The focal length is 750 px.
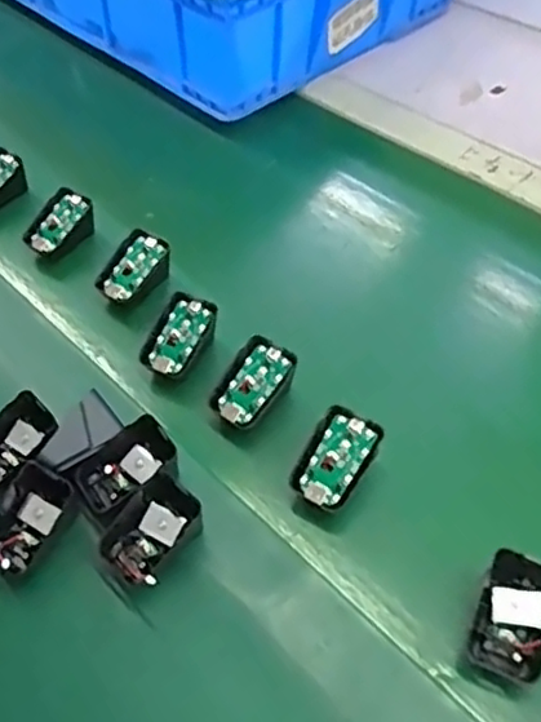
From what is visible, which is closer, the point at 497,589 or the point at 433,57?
the point at 497,589

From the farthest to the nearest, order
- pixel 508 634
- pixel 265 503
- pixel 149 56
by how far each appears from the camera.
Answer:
1. pixel 149 56
2. pixel 265 503
3. pixel 508 634

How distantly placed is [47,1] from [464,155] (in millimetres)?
619

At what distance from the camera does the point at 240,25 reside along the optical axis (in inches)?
29.05

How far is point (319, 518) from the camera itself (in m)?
0.538

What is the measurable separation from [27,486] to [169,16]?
53.0 cm

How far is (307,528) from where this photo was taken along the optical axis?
1.748 ft

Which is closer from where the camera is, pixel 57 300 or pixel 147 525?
pixel 147 525

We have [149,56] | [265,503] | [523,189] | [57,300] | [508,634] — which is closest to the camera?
[508,634]

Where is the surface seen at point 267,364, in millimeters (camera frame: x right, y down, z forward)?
(-3, 3, 574)

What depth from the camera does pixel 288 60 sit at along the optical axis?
0.808 metres

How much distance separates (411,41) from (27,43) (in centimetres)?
60.2

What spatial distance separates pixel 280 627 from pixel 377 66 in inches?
26.18

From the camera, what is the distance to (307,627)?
47.5 cm

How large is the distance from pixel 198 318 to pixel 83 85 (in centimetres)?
72.5

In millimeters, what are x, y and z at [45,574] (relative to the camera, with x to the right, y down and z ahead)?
(-149, 141, 490)

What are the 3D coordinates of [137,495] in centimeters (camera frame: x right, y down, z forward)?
(-8.9, 8.9, 49.7)

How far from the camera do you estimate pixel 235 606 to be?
1.599 ft

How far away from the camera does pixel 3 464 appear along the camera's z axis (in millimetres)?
541

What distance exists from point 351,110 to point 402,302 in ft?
0.861

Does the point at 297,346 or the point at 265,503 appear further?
the point at 297,346

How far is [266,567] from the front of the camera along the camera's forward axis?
504 mm

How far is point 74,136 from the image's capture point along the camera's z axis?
1.226 metres
